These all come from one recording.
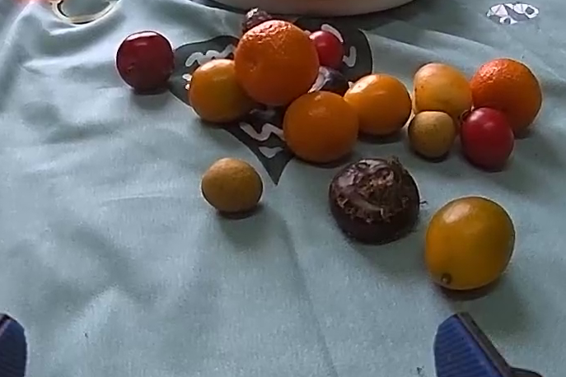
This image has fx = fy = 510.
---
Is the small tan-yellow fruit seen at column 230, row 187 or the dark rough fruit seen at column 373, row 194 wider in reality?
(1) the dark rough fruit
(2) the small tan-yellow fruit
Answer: 1
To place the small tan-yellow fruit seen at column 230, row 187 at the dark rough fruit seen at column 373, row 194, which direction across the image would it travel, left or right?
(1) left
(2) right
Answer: 2
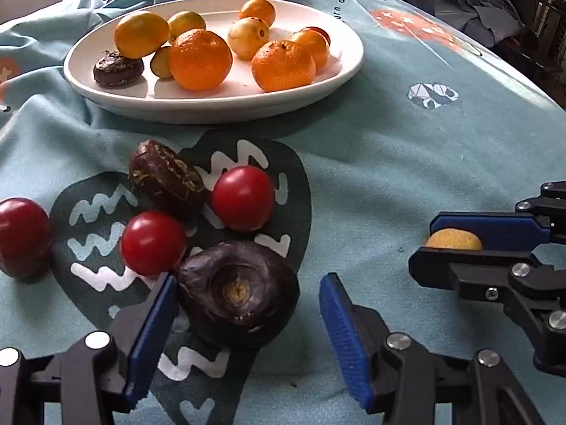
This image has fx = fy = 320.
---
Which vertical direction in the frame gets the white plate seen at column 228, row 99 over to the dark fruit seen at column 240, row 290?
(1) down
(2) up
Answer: 1
